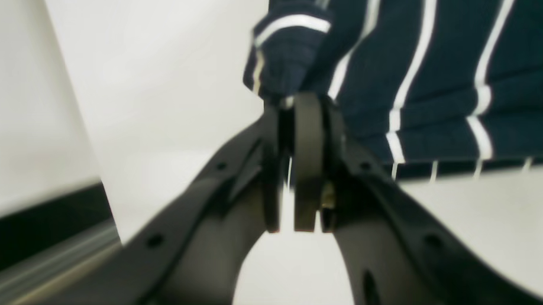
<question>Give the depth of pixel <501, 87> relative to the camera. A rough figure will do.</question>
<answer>18 centimetres.</answer>
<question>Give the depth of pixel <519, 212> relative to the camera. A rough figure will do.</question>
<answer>20 centimetres.</answer>
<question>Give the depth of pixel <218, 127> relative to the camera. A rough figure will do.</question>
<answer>29 centimetres.</answer>
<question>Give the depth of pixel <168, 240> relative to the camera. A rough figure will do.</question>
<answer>6 centimetres.</answer>
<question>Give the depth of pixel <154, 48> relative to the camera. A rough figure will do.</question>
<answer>30 centimetres.</answer>
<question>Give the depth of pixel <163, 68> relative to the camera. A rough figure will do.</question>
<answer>30 centimetres.</answer>
